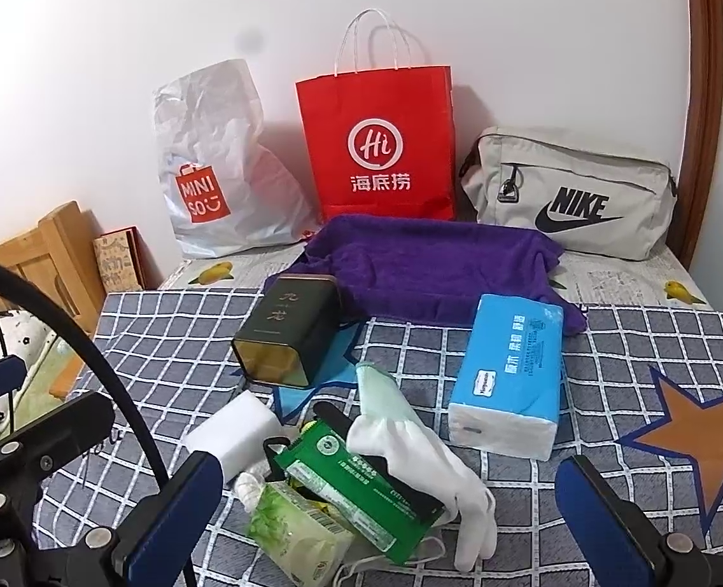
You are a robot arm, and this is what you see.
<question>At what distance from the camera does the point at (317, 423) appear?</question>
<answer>30.9 cm</answer>
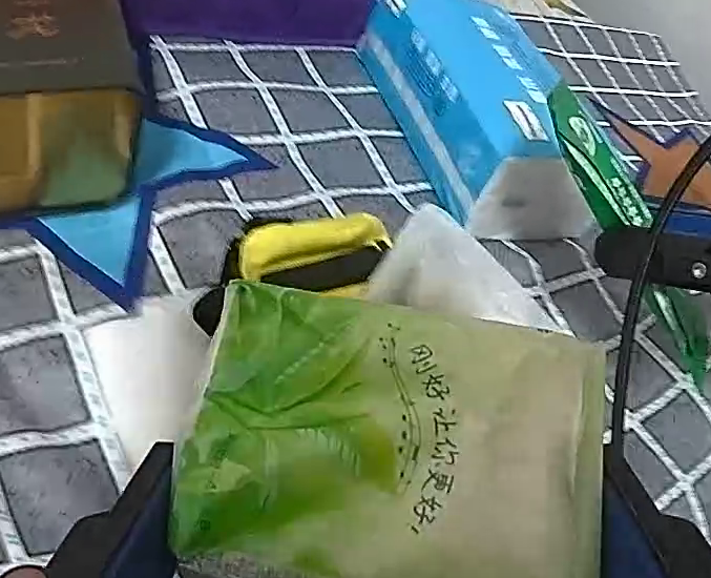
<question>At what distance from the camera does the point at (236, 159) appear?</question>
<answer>29.0 cm</answer>
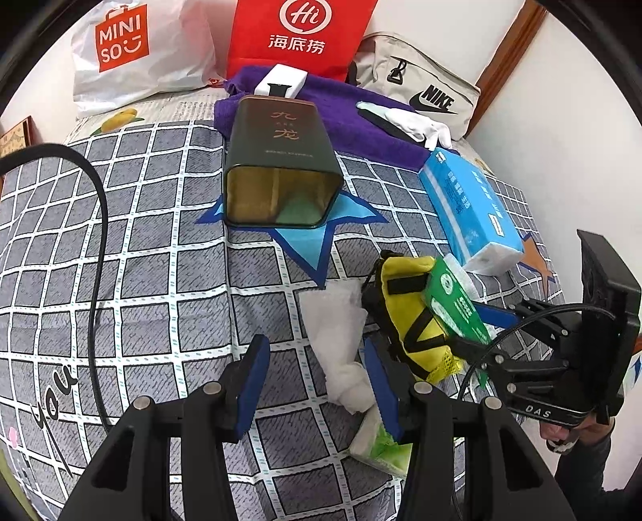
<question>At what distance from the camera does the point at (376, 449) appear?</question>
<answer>11.2 cm</answer>
